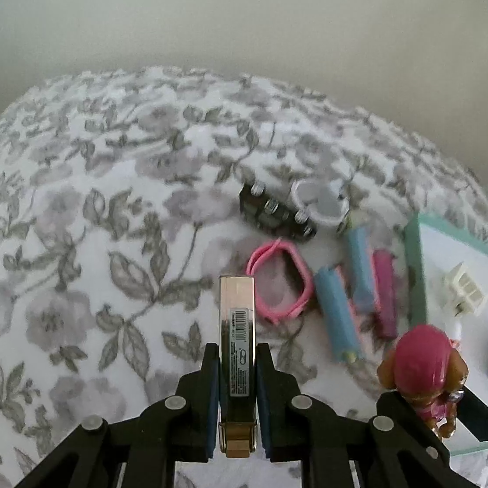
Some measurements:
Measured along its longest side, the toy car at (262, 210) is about 3 inches.
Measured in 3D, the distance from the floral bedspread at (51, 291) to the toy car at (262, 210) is 8 inches.
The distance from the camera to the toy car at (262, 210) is 8 inches.
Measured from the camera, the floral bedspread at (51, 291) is 8 inches away.
